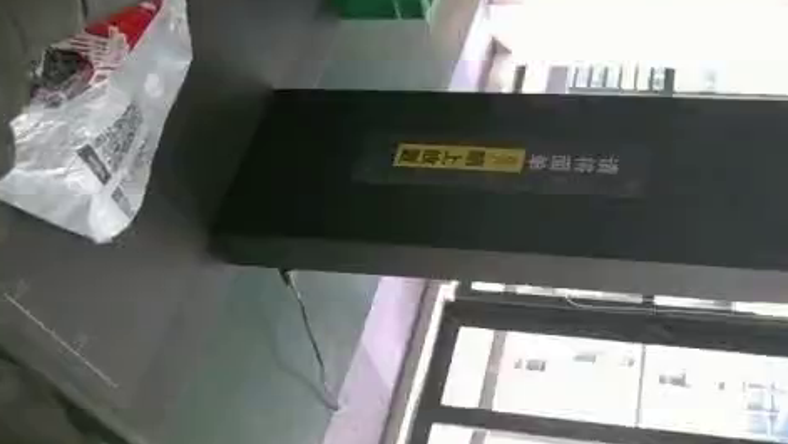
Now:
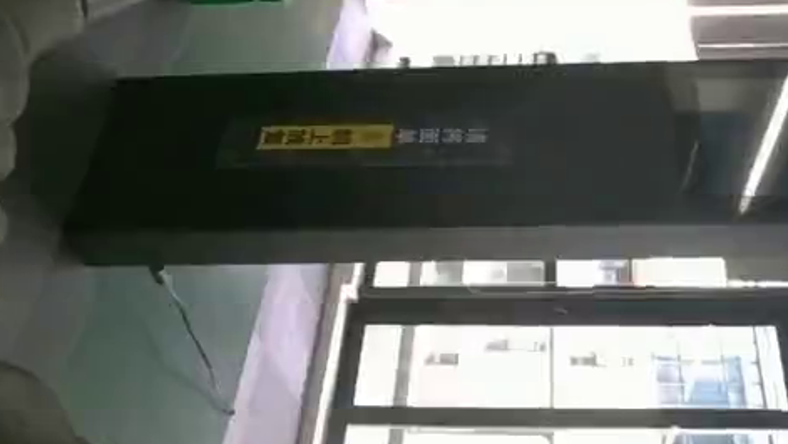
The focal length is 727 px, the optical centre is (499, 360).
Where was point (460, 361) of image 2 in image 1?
[547, 368]
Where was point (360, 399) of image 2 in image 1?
[447, 399]
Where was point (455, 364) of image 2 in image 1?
[542, 371]
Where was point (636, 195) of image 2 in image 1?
[764, 239]
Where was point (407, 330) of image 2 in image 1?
[499, 335]
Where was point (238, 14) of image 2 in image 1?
[380, 28]
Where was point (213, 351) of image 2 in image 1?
[326, 348]
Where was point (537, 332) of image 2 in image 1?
[629, 348]
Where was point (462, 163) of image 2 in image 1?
[589, 193]
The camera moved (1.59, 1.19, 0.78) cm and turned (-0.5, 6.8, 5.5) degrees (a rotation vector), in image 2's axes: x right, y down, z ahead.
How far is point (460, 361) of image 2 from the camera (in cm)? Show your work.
Match in image 1: (547, 368)
Lens distortion: small
Without the rotation = (547, 368) rotated by (0.5, -6.8, -5.5) degrees = (461, 361)
Shift in x = 461 - 460 = 1 px, too small to triangulate
Depth by eye ~ 312.7 cm
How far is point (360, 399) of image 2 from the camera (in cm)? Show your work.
Match in image 1: (447, 399)
Lens distortion: small
Without the rotation = (447, 399) rotated by (0.5, -6.8, -5.5) degrees = (363, 402)
Shift in x = 363 - 360 = 3 px, too small to triangulate
Depth by eye ~ 312.2 cm
